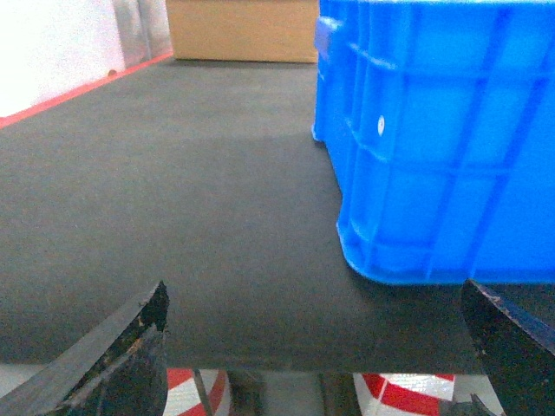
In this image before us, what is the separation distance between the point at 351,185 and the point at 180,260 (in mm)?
139

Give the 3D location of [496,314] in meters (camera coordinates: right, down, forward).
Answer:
(0.052, 0.024, 0.087)

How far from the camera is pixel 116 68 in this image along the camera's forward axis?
3.183ft

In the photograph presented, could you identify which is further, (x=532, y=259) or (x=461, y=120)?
(x=532, y=259)

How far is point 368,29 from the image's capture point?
193 mm

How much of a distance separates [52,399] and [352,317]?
0.19 m

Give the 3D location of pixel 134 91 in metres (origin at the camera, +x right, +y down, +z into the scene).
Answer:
(-0.323, -0.269, 0.752)

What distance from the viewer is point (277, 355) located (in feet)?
0.71

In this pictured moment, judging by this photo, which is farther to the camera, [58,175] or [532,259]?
[58,175]

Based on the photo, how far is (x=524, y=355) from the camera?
3.03 inches

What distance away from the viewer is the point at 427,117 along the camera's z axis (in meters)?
0.18

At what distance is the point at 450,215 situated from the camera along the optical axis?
21.2cm

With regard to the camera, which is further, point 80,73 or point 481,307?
point 80,73

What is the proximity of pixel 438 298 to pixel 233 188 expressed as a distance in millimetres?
218

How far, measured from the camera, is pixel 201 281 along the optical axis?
0.814 ft

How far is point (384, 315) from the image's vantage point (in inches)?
8.91

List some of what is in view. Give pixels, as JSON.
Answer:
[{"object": "white wall", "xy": [52, 52]}]

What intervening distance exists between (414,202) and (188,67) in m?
0.98
